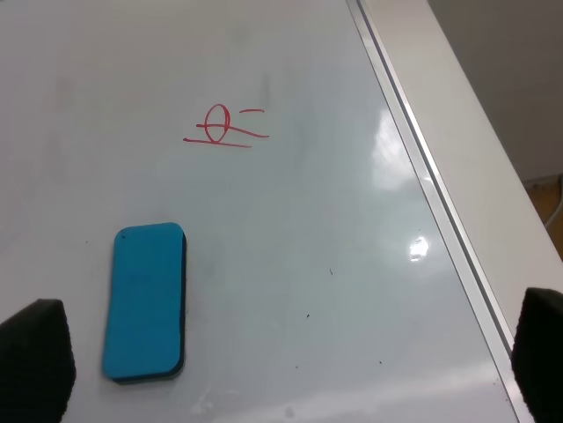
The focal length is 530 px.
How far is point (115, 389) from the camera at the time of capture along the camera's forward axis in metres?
0.348

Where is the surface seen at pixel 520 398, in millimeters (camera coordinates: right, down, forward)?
(146, 115, 333)

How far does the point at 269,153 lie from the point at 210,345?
17.8cm

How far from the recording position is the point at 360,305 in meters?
0.375

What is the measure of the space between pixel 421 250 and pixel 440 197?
0.053 m

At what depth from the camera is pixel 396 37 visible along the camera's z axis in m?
0.546

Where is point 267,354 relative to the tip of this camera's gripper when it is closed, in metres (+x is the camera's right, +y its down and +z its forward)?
(-0.013, 0.065, 0.237)

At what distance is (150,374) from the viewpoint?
344 mm

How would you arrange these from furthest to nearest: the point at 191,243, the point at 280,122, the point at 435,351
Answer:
the point at 280,122, the point at 191,243, the point at 435,351

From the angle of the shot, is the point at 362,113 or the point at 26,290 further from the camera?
the point at 362,113

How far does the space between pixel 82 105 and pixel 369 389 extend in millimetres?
368

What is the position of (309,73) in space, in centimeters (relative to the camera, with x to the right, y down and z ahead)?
(2.5, -13.5, 52.4)

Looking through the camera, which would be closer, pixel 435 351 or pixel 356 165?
pixel 435 351

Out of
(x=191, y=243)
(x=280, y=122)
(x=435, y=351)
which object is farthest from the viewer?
(x=280, y=122)

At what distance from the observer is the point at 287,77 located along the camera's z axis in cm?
52.2

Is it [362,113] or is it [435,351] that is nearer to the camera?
[435,351]

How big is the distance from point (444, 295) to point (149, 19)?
16.88 inches

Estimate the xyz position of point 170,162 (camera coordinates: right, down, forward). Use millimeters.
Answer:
(-98, -43, 464)

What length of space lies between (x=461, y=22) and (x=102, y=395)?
0.691 m

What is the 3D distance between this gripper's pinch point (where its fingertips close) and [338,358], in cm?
24.4

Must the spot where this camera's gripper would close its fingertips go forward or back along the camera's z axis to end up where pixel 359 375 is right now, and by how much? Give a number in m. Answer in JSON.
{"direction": "forward", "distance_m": 0.225}

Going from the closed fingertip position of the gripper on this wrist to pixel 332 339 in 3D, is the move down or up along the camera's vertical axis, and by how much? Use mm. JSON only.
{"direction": "down", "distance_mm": 56}

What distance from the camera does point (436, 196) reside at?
42.7 centimetres

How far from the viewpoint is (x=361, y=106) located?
493mm

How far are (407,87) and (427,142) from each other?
70 millimetres

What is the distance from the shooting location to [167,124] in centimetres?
49.2

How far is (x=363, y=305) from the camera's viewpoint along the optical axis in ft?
1.230
